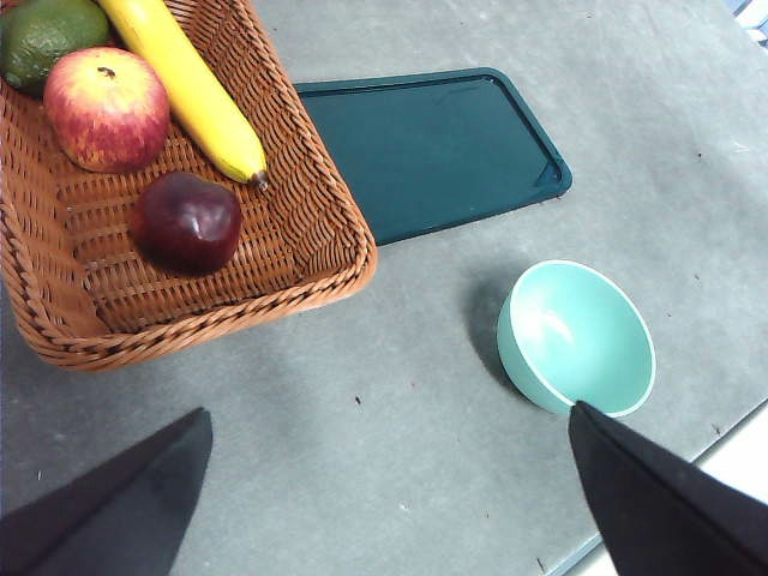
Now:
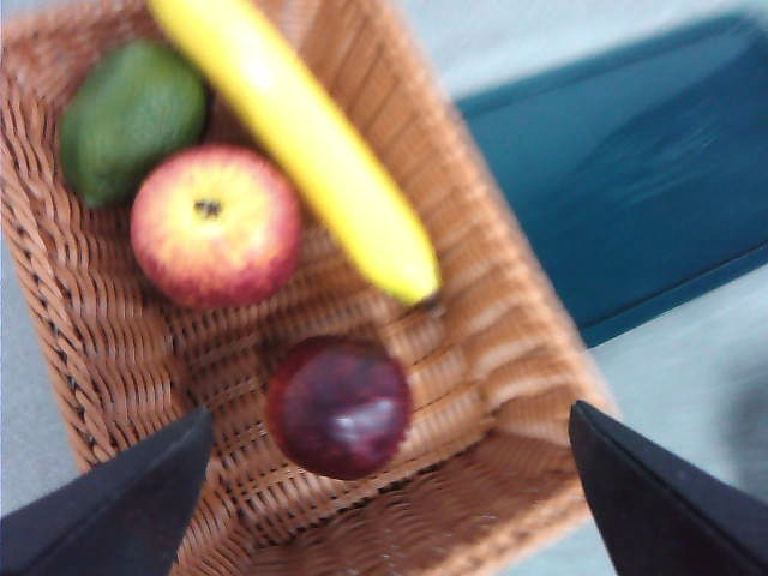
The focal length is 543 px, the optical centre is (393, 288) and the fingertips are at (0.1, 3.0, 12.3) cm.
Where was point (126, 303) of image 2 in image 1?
[27, 151]
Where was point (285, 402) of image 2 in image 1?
[147, 202]
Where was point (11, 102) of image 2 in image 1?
out of view
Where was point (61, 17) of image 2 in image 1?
out of view
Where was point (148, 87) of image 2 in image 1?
[70, 8]
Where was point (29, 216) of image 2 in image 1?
out of view
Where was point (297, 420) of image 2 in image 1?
[156, 207]
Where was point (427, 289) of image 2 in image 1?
[257, 170]
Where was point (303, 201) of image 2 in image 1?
[172, 105]
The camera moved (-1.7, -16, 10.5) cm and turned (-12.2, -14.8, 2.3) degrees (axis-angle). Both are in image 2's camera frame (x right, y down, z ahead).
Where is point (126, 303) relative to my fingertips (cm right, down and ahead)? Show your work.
In image 1: (27, 151)
Lens distortion: small
With the camera's turn undone = (27, 151) rotated by (12.2, 14.8, -2.3) degrees = (180, 58)
Disparity in y = 58 − 303 = -245 px
Pixels from centre = 58 − 288 = -230 px
Depth = (focal length × move down − pixels from centre × move ahead) / disparity = (543 × (-16) − (-230) × 10.5) / (-245) = (-8688 − (-2415)) / (-245) = -6273 / (-245) = 25.6 cm
Right of the camera = (x − centre x) × depth / focal length = (126 − 393) × 25.6 / 543 = -12.6 cm
Down from the camera = (y − centre y) × depth / focal length = (303 − 288) × 25.6 / 543 = 0.7 cm
Offset = (right, down, depth) − fingertips = (-12.6, 0.7, 25.6) − (0.1, 3.0, 12.3) = (-12.7, -2.3, 13.3) cm
Between the fingers? no
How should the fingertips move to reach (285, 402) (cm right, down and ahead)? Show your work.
In image 1: (147, 202)
Lens distortion: small
With the camera's turn undone = (147, 202) rotated by (12.2, 14.8, -2.3) degrees = (288, 96)
Disparity in y = 96 − 402 = -306 px
Pixels from centre = 96 − 288 = -192 px
Depth = (focal length × move down − pixels from centre × move ahead) / disparity = (543 × (-16) − (-192) × 10.5) / (-306) = (-8688 − (-2016)) / (-306) = -6672 / (-306) = 21.8 cm
Right of the camera = (x − centre x) × depth / focal length = (285 − 393) × 21.8 / 543 = -4.3 cm
Down from the camera = (y − centre y) × depth / focal length = (402 − 288) × 21.8 / 543 = 4.6 cm
Offset = (right, down, depth) − fingertips = (-4.3, 4.6, 21.8) − (0.1, 3.0, 12.3) = (-4.4, 1.6, 9.5) cm
Between the fingers? no
